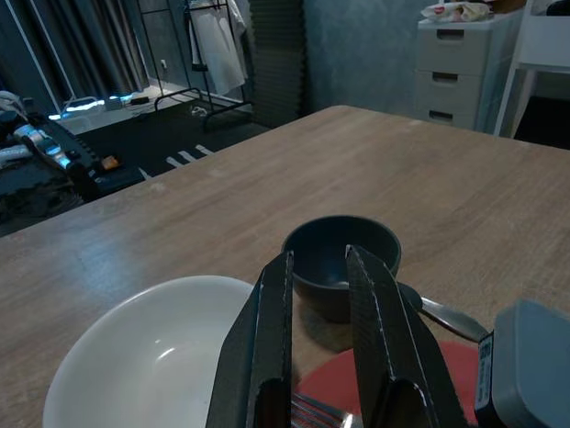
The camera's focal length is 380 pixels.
does the surface at (552,12) sit closer to the lens than the surface at (38,137) does
True or false?
true
Please report the distance between the lens and the surface at (397,276). Tell me briefly.
36.2 cm or so.
Depth-wise, which is further back, the surface at (458,305) or the surface at (429,127)? Tell me briefly.
The surface at (429,127) is the more distant one.
